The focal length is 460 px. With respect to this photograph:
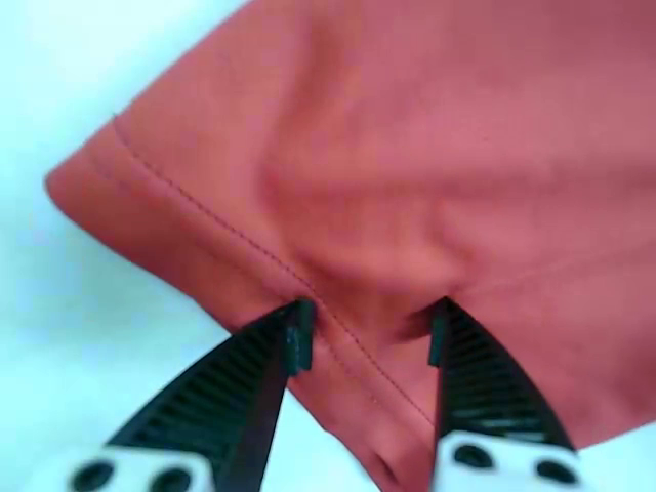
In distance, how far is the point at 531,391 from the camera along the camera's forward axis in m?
0.091

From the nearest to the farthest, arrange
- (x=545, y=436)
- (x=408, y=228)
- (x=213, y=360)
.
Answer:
(x=545, y=436) → (x=213, y=360) → (x=408, y=228)

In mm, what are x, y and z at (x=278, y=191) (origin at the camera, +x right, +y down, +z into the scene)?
(-13, -15, 122)

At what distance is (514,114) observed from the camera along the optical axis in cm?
11.9

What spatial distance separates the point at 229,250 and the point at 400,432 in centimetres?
8.8

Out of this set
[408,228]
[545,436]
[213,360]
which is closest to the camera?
[545,436]

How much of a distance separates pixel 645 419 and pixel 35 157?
20.6 cm

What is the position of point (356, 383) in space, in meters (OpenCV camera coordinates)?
(0.009, 0.046, 0.155)

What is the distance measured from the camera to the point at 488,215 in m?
0.130

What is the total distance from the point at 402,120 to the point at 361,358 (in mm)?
76

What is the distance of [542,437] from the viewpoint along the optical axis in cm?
8.0

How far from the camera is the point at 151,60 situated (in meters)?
0.113

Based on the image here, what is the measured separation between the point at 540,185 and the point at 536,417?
0.068 metres

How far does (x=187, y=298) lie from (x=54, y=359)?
0.154 ft

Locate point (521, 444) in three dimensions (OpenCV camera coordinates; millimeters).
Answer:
(32, 33, 78)

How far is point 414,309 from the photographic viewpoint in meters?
0.141

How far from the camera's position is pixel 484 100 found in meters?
0.118

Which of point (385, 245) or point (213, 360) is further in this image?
point (385, 245)

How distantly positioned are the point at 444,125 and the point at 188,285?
0.083 meters

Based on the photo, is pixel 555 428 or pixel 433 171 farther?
pixel 433 171

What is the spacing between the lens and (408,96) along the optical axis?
116 millimetres

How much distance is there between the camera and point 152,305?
14.0cm

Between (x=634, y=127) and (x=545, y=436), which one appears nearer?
(x=545, y=436)
